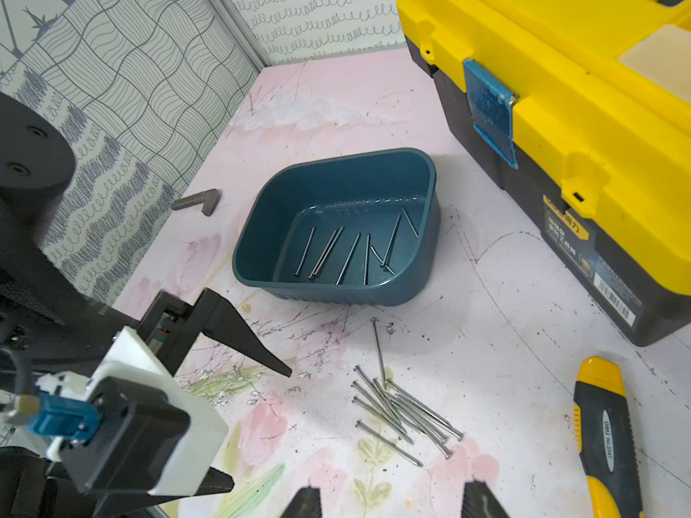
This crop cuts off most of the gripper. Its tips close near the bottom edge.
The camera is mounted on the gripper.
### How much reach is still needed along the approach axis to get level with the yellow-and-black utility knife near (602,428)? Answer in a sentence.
The forward distance from the fingertips along the gripper's axis to the yellow-and-black utility knife near (602,428) is 12.5 centimeters.

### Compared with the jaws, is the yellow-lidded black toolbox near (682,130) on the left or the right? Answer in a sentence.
In this image, the yellow-lidded black toolbox near (682,130) sits on the gripper's right.

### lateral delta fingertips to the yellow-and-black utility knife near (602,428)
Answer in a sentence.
The lateral offset of the yellow-and-black utility knife near (602,428) from the gripper fingertips is 15.1 centimeters to the right.

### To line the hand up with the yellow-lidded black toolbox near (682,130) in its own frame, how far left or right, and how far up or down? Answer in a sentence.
Move the gripper 12.3 centimeters to the right and 8.2 centimeters up.

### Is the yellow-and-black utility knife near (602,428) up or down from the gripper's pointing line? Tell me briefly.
The gripper should go down.

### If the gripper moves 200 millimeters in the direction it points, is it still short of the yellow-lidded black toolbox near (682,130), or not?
no

